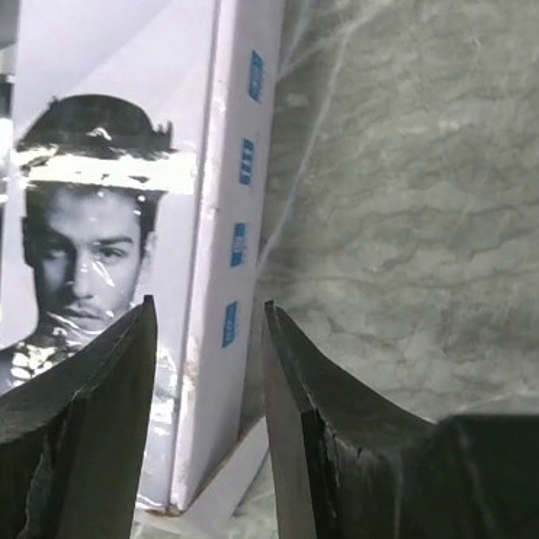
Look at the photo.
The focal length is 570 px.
In this picture, the box at pixel [10, 100] is left of the gripper or right?
left
Along the approach direction, how far is the box at pixel [10, 100] past the fingertips? A rough figure will do.
8 cm
